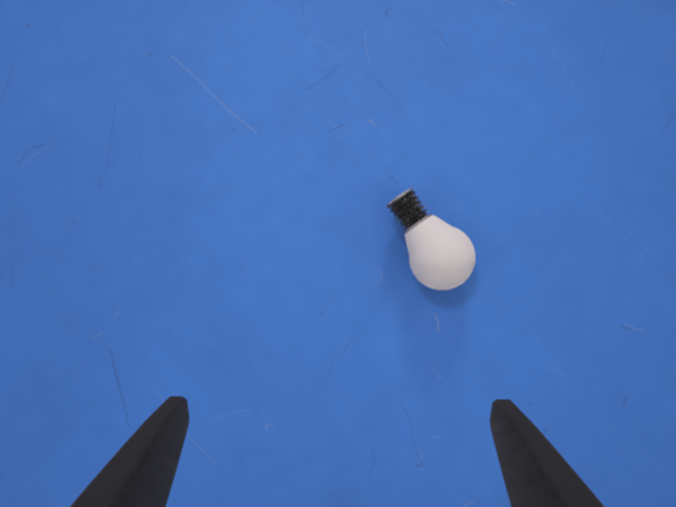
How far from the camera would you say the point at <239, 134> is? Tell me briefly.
The point at <239, 134> sits 9.2 in from the camera.
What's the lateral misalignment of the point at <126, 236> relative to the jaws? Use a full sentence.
Compared with the fingertips, the point at <126, 236> sits off to the side by 3.8 in to the left.
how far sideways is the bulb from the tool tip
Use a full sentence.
Seen from the wrist camera, the bulb is offset from the fingertips by 1.4 in to the right.
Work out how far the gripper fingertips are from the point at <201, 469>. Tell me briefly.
The point at <201, 469> sits 5.7 in from the gripper's fingertips.
